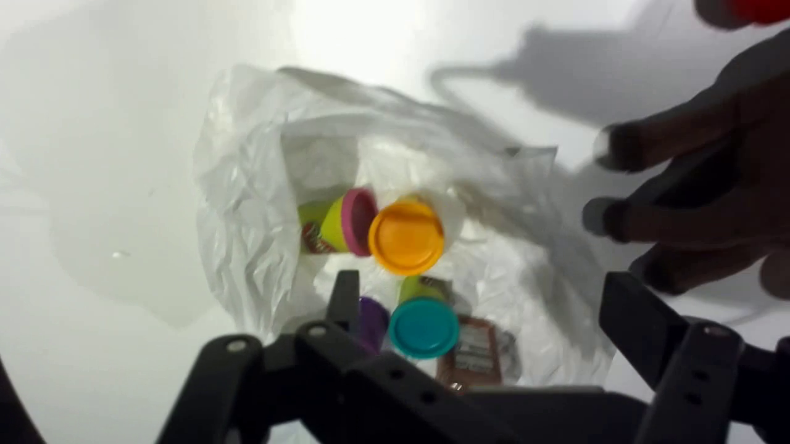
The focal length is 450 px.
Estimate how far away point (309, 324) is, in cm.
11.7
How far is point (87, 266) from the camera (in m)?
0.418
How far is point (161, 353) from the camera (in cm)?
44.6
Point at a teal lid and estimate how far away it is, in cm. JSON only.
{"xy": [423, 324], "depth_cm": 32.6}
